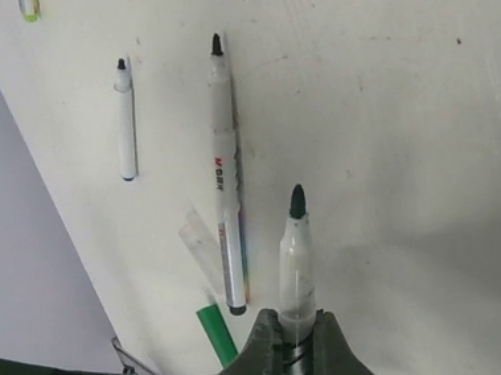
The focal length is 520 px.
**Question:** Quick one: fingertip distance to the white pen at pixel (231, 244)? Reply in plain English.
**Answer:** Looks like 3.4 inches.

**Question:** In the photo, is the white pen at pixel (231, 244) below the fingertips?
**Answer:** No.

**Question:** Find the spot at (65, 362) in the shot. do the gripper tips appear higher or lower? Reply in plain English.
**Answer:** The gripper tips are higher in the shot.

